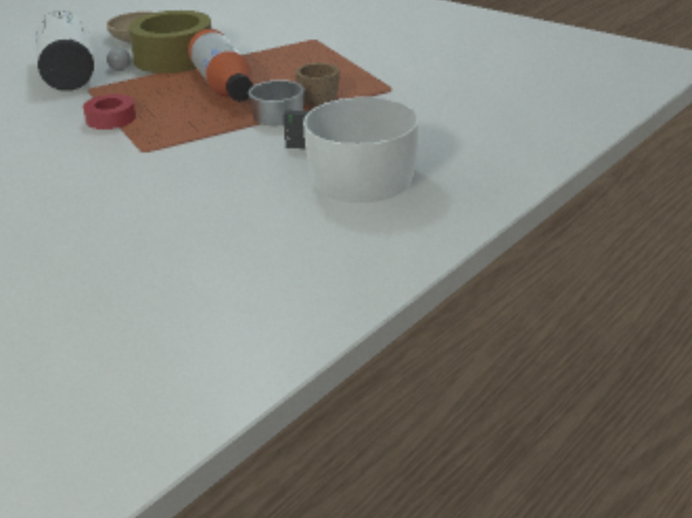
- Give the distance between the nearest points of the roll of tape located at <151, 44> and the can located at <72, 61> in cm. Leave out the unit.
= 5
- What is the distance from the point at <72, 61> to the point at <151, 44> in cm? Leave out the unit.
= 10
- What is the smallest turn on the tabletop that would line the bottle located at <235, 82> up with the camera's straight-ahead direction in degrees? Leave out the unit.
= 20
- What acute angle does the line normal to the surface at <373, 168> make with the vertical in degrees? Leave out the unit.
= 86
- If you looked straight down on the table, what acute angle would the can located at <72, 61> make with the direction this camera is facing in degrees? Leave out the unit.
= 14
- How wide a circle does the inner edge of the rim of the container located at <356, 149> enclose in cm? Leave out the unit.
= 11
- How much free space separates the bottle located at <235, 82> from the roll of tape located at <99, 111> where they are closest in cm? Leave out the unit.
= 9
